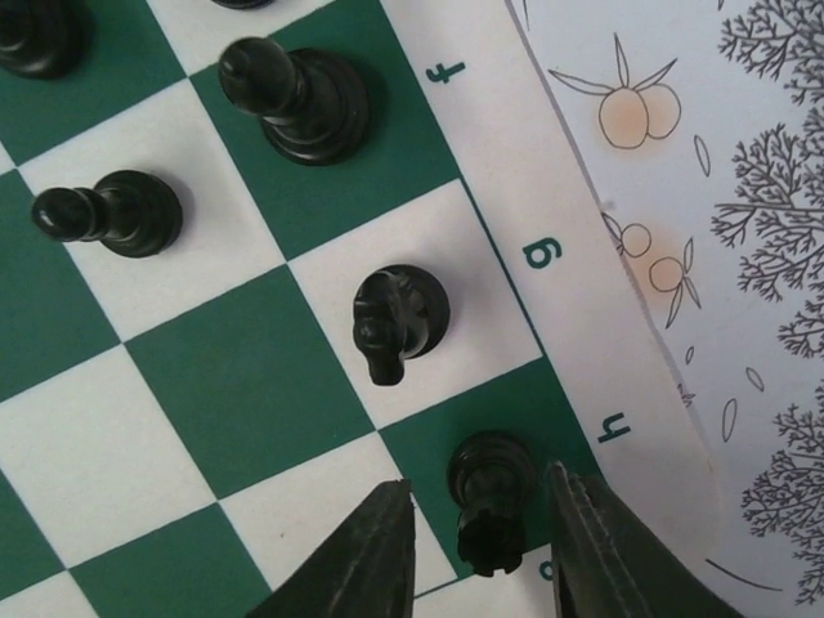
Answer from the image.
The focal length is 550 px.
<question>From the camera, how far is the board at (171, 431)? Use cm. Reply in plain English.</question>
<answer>The camera is separated from the board at (171, 431) by 11.1 cm.</answer>
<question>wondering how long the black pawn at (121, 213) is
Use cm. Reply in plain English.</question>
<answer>The real-world length of the black pawn at (121, 213) comes to approximately 2.2 cm.</answer>
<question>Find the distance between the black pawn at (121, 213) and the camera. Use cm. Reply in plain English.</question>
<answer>Relative to the camera, the black pawn at (121, 213) sits at a depth of 9.1 cm.</answer>
